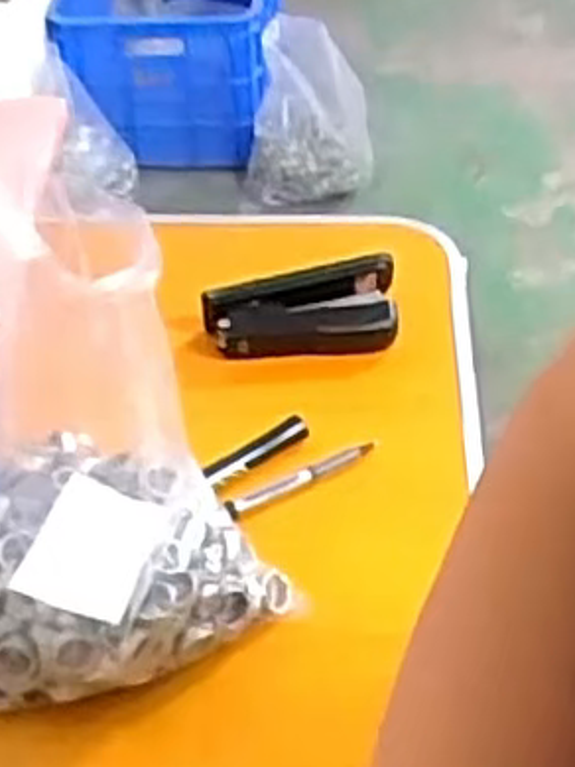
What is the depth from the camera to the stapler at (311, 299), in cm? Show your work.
Opposite edges: (203, 321), (393, 301)
Actual span across the view ≈ 12.3 cm
Apparent span = √((393 - 203)² + (321 - 301)²) = 191 px
Focal length ≈ 1210 px
Distance from the camera = focal length · actual span / apparent span = 1210 · 12.3 / 191 = 77.9 cm
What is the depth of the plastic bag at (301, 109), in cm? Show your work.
Opposite edges: (316, 19), (294, 207)
Actual span across the view ≈ 29.8 cm
Apparent span = √((316 - 294)² + (207 - 19)²) = 189 px
Distance from the camera = focal length · actual span / apparent span = 1210 · 29.8 / 189 = 190.8 cm
